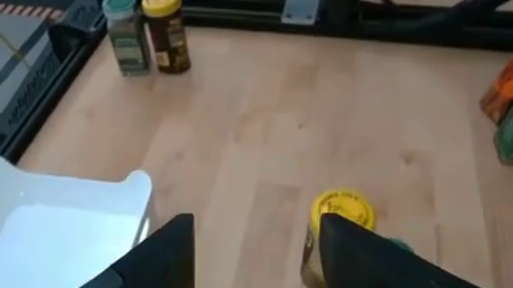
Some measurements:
Prompt: How far are the tips of the gripper jaws from the white tray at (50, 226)? A rough figure will do.
Response: 40 cm

